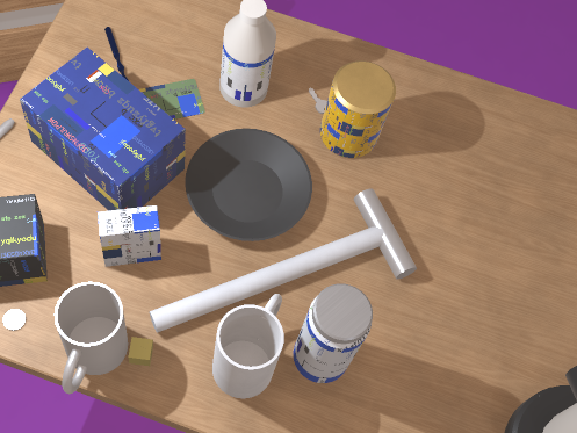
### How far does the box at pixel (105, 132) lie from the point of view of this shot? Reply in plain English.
Close to 970 mm.

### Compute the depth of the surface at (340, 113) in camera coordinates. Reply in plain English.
Roughly 1024 mm from the viewpoint.

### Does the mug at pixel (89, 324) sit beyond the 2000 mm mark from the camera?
no

